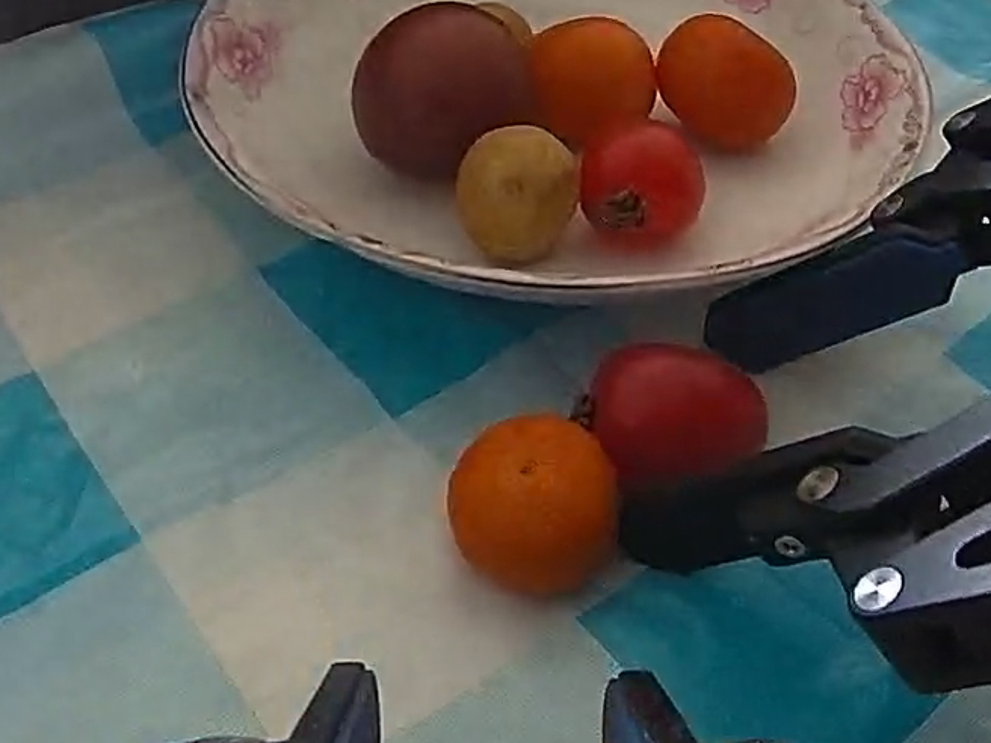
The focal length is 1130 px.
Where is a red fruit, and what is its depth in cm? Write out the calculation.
Position in the image: (668, 410)
Opposite edges: (591, 427), (759, 388)
Size in the image = √((759 − 591)² + (427 − 388)²) = 172 px
Real size ≈ 3.2 cm
Depth = focal length × real size / size in the image = 1130 × 3.2 / 172 = 21.0 cm
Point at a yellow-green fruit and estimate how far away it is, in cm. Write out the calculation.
Position in the image: (517, 184)
Opposite edges: (455, 194), (577, 194)
Size in the image = 577 − 455 = 122 px
Real size ≈ 2.6 cm
Depth = focal length × real size / size in the image = 1130 × 2.6 / 122 = 24.1 cm
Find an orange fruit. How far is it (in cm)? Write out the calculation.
Position in the image: (534, 499)
Opposite edges: (532, 414), (532, 594)
Size in the image = 594 − 414 = 180 px
Real size ≈ 3.1 cm
Depth = focal length × real size / size in the image = 1130 × 3.1 / 180 = 19.5 cm
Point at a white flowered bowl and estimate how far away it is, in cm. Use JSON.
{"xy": [272, 49], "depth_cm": 27.5}
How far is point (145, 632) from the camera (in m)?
0.189
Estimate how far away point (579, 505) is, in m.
0.187
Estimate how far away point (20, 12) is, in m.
0.288
